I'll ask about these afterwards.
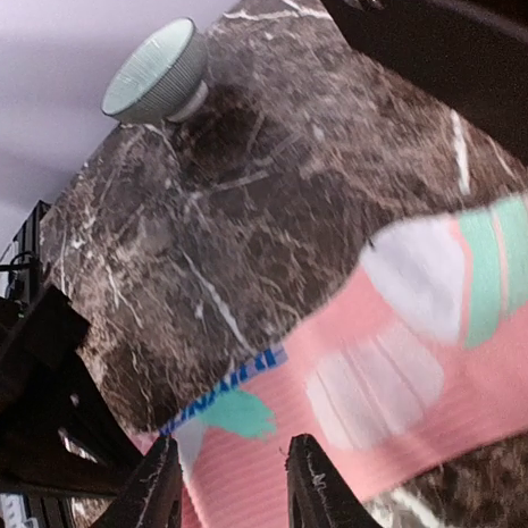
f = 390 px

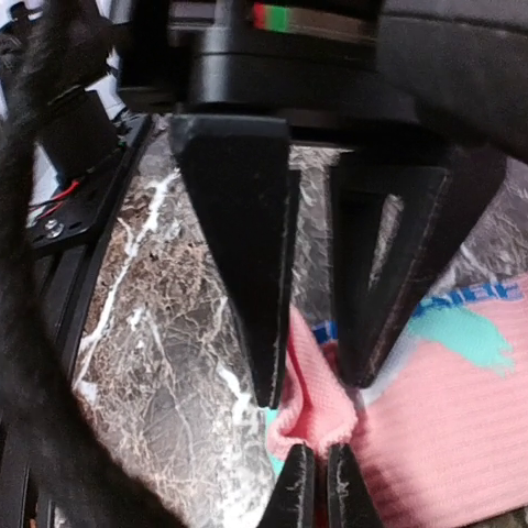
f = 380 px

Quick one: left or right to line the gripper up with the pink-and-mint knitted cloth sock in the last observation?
Right.
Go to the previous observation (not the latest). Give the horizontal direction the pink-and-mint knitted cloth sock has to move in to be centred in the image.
Left.
